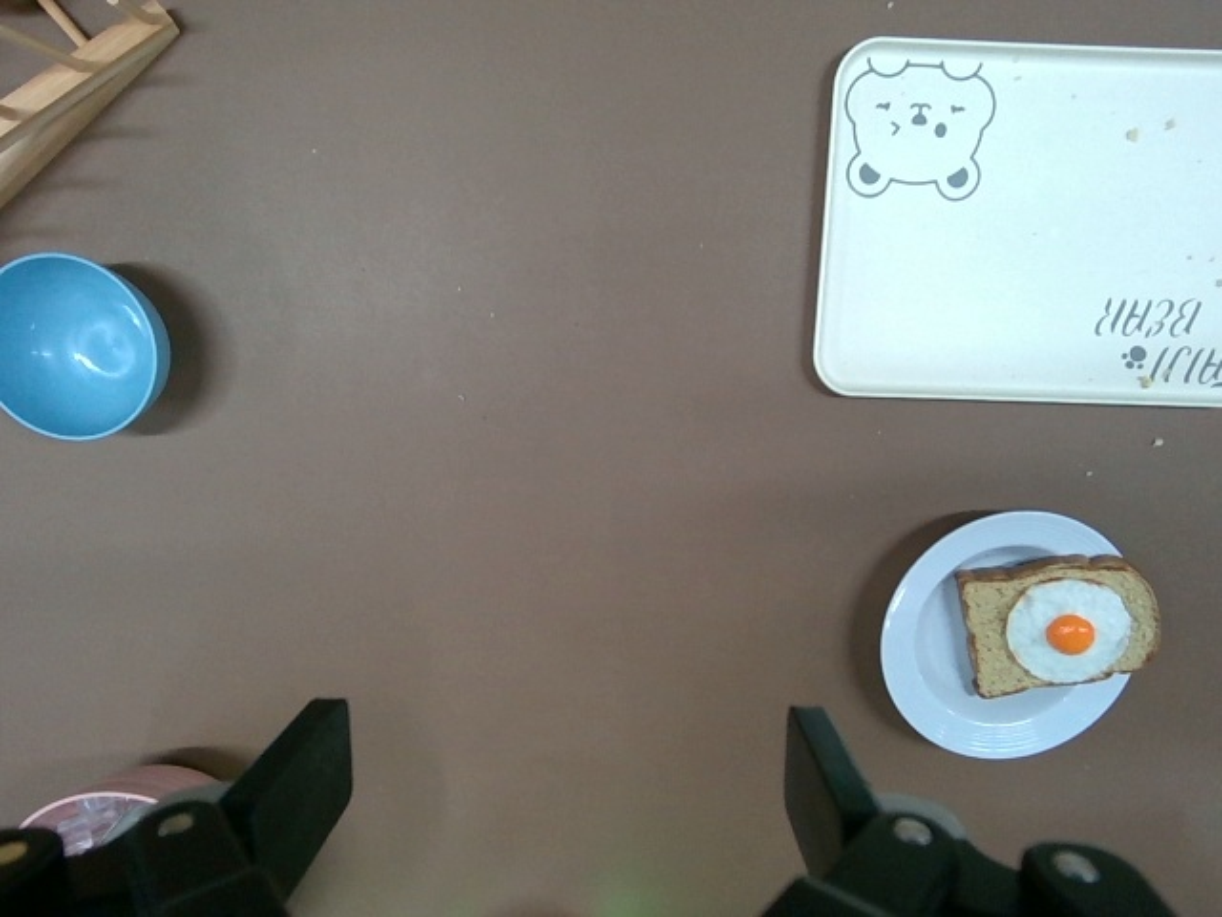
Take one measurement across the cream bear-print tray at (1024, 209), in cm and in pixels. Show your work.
True size ≈ 26.9 cm
Edge pixels: (1016, 400), (1027, 45)
Apparent size = √((1027 - 1016)² + (400 - 45)²) = 355 px
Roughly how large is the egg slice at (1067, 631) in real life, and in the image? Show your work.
True size ≈ 9.5 cm
Edge pixels: (1007, 631), (1129, 631)
Apparent size = 1129 - 1007 = 122 px
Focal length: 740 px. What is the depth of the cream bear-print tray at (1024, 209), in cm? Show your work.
Depth = focal length × true size / apparent size = 740 × 26.9 / 355 = 56.1 cm
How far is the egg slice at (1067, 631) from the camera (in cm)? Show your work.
Depth = focal length × true size / apparent size = 740 × 9.5 / 122 = 57.6 cm
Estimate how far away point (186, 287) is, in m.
0.581
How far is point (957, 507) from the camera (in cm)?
62.4
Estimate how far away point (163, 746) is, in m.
0.652
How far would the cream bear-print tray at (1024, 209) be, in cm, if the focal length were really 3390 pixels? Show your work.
Depth = focal length × true size / apparent size = 3390 × 26.9 / 355 = 256.9 cm
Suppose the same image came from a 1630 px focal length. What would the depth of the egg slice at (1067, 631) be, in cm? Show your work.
Depth = focal length × true size / apparent size = 1630 × 9.5 / 122 = 126.9 cm
